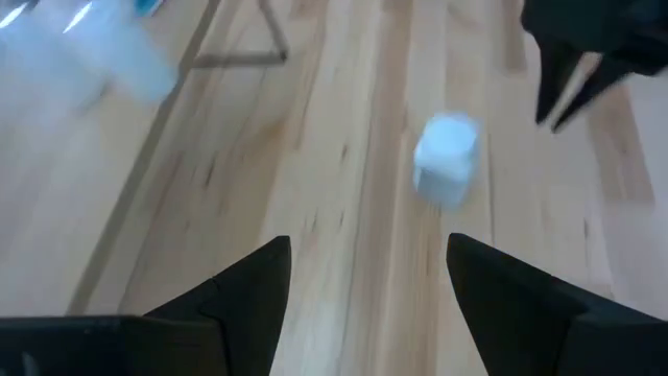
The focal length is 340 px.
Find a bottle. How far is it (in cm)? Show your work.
Location: (446, 149)
Endpoints: (413, 159), (476, 161)
Apparent span = √((476 − 413)² + (161 − 159)²) = 63 px
Real span ≈ 4.8 cm
Distance from the camera = focal length × real span ÷ apparent span = 340 × 4.8 ÷ 63 = 25.9 cm
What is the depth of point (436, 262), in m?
0.30
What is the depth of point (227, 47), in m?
0.48
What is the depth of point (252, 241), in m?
0.34
